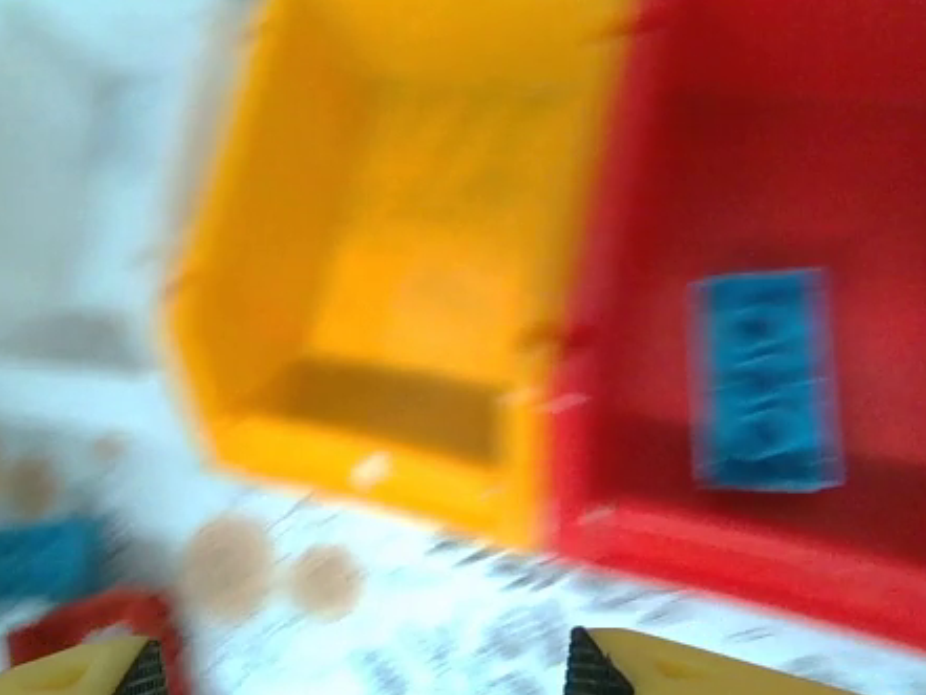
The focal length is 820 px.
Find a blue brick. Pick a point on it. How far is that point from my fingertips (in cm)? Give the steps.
Where the fingertips would meet: at (367, 670), depth ≈ 9.3 cm
Blue brick: at (767, 437), depth ≈ 23.5 cm
Ahead = object depth - fingertip depth = 23.5 - 9.3 = 14.2 cm
Right of the fingertips ≈ 11.7 cm
Down from the fingertips ≈ -1.3 cm
Straight-line distance = √(ahead² + right² + down²) = √(14.2² + 11.7² + (-1.3)²) = 18.4 cm
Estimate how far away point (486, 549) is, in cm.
28.0
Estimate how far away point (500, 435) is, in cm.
28.4
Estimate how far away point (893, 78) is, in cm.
25.1
